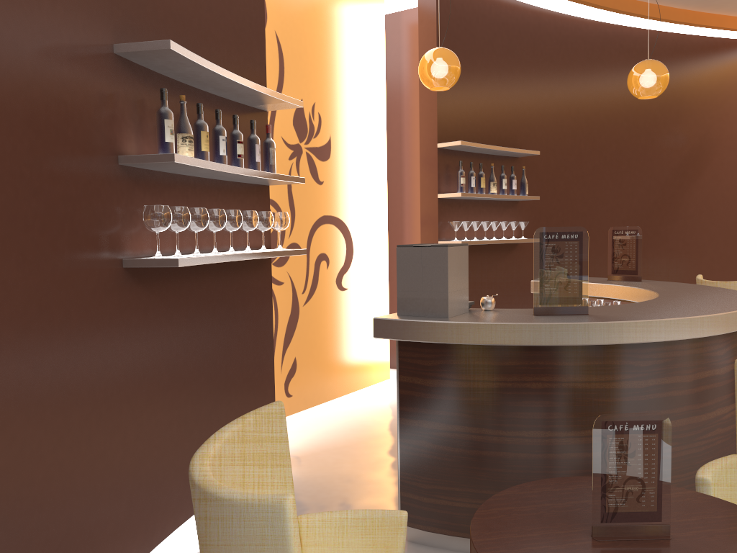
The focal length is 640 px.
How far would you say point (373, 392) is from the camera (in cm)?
599

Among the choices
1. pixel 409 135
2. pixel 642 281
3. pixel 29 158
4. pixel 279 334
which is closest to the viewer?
pixel 29 158

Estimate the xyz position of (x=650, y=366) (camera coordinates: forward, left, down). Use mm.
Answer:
(2873, -1272, 403)

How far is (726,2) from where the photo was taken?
7147 millimetres

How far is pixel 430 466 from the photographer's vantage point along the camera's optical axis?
9.79ft

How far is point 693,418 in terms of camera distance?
9.81ft

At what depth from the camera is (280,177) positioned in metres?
3.53

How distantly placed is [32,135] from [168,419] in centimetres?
145

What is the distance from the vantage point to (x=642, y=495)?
1702mm

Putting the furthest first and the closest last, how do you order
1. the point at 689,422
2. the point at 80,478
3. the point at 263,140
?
1. the point at 263,140
2. the point at 689,422
3. the point at 80,478

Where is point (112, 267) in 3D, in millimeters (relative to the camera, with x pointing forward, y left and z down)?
(2562, 1027, -36)

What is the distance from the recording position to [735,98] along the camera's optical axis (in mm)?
7911

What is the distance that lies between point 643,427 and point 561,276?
54.1 inches

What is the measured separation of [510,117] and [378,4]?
171cm

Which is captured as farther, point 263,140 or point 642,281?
point 642,281

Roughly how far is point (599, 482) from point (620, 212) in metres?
6.29

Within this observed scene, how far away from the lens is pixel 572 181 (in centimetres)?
703

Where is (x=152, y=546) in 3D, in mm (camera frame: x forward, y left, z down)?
(2853, 967, 1208)

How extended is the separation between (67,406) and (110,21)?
151cm

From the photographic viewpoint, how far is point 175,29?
120 inches

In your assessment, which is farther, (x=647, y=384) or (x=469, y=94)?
(x=469, y=94)

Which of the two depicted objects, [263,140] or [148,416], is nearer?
[148,416]

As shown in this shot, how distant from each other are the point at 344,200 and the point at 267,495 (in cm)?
474
